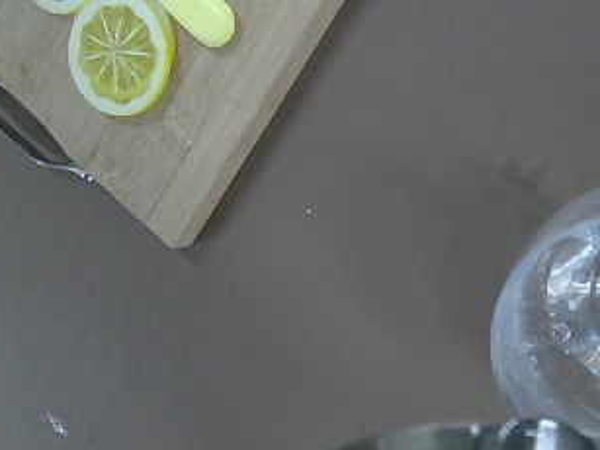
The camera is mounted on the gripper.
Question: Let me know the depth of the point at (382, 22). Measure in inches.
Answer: Close to 16.7 in.

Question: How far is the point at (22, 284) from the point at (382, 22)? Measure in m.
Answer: That's roughly 0.258 m.

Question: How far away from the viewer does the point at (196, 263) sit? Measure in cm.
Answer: Looks like 48.3 cm.

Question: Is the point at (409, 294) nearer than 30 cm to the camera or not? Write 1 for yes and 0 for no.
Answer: 0

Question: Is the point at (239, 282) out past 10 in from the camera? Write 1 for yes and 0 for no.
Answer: 1

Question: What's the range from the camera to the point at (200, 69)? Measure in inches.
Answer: About 17.8 in.

